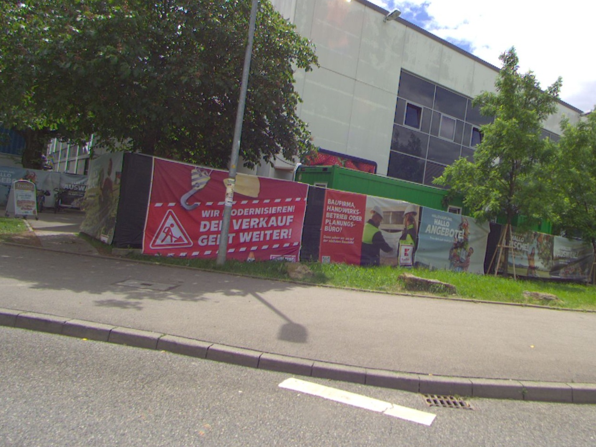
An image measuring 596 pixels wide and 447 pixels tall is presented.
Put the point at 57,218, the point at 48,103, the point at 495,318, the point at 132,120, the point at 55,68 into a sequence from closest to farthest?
the point at 495,318 → the point at 55,68 → the point at 48,103 → the point at 132,120 → the point at 57,218

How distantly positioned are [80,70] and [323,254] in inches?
250

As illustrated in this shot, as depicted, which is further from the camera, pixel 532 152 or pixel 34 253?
pixel 532 152

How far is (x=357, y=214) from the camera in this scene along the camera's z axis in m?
12.3

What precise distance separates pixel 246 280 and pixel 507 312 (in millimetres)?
4641

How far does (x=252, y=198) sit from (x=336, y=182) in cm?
352

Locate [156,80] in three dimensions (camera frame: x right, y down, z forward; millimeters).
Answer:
(-2609, -2600, 9224)

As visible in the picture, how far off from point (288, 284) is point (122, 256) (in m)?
3.63

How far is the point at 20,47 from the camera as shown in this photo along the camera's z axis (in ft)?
30.6

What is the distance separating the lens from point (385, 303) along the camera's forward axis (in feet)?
24.8

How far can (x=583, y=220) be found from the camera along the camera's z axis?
17448 mm

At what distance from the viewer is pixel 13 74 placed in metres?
9.85

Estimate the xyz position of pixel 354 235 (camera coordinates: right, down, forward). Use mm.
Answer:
(1531, 308, 12311)

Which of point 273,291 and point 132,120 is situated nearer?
point 273,291

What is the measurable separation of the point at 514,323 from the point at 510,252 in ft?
32.3

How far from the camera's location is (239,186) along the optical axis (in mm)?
10796

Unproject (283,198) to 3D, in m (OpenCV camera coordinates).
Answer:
(-0.31, -0.56, 11.12)

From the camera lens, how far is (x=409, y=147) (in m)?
21.5

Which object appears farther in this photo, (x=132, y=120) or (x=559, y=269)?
(x=559, y=269)

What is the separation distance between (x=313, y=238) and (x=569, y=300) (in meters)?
6.01

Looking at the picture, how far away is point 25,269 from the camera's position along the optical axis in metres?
7.46

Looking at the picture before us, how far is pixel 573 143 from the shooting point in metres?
14.5

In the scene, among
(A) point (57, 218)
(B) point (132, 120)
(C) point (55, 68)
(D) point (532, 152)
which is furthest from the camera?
(A) point (57, 218)
